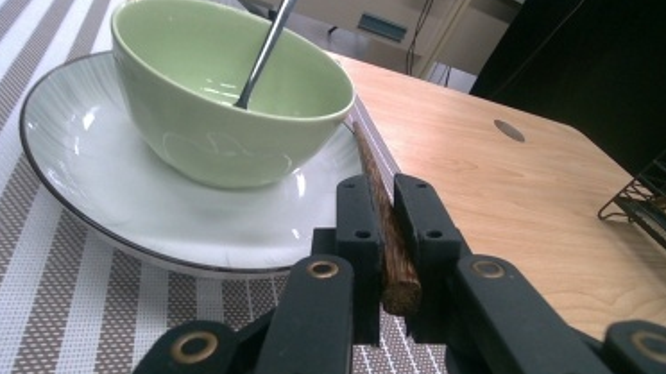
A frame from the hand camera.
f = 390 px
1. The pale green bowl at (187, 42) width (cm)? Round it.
approximately 10cm
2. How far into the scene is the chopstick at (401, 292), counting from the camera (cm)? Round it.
approximately 8cm
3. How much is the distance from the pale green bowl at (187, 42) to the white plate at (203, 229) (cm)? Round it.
approximately 11cm
